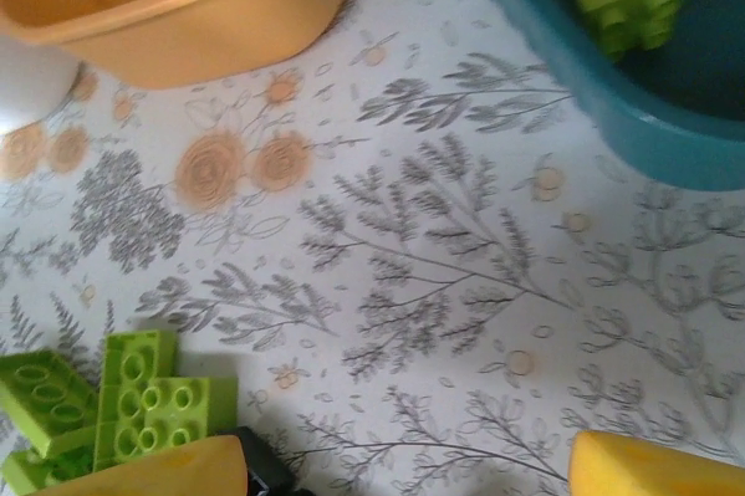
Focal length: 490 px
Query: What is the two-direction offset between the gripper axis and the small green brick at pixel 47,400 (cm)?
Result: The in-plane displacement from the gripper axis to the small green brick at pixel 47,400 amounts to 16.1 cm to the left and 7.3 cm down.
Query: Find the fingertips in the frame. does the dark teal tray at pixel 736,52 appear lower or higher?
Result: The dark teal tray at pixel 736,52 is higher in the frame.
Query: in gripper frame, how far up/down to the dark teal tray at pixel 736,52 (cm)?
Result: In the end effector's frame, the vertical correction needed to align with the dark teal tray at pixel 736,52 is 7.1 cm up.
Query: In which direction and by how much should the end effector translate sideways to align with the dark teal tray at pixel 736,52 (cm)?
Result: For the dark teal tray at pixel 736,52: 11.6 cm to the right.
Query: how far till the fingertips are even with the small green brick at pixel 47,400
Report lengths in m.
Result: 0.104 m or so.
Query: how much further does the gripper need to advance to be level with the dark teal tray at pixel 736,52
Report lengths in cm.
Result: About 11.2 cm along the axis.
